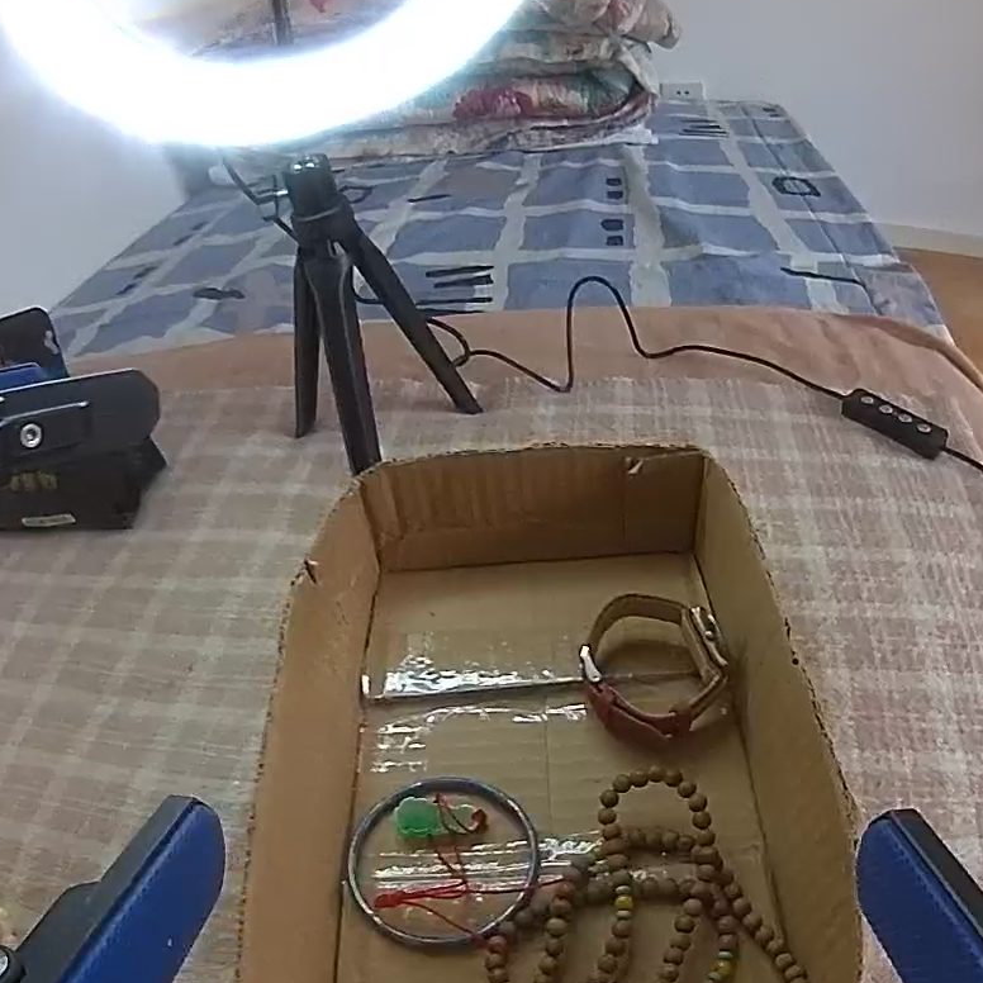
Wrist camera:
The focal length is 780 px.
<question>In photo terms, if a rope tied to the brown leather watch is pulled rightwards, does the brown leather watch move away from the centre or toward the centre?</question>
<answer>away from the centre</answer>
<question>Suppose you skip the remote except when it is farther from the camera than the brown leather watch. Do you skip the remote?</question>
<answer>no</answer>
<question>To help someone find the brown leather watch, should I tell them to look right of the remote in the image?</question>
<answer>no</answer>
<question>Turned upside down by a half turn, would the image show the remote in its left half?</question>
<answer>yes</answer>
